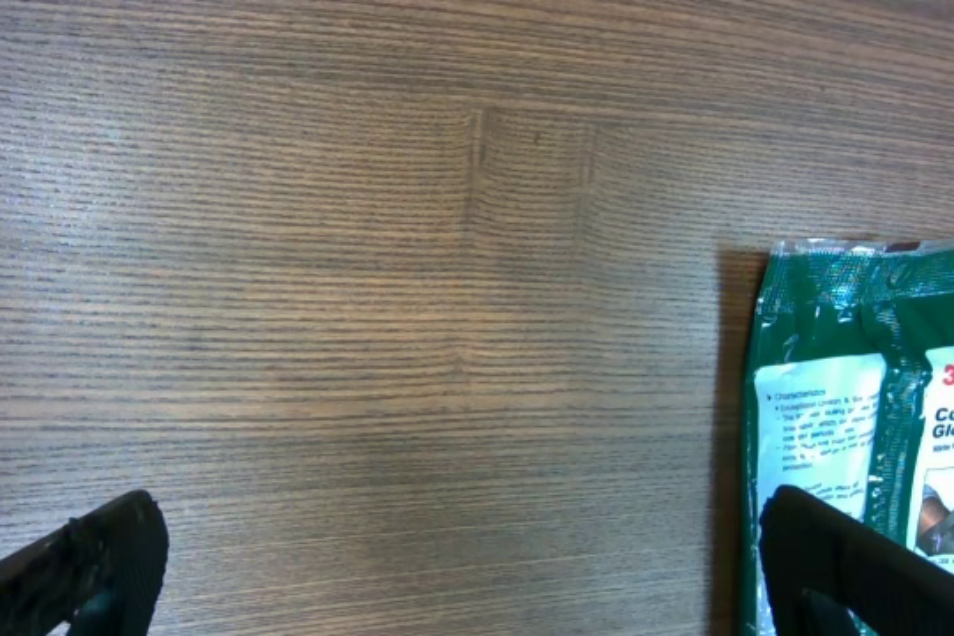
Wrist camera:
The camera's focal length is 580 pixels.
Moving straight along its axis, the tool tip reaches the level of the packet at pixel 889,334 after 11.5 centimeters.
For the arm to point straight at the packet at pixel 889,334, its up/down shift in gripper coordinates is 2.5 centimeters down.
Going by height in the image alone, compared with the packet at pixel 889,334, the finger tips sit lower.
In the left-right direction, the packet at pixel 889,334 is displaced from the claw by 15.7 centimeters right.
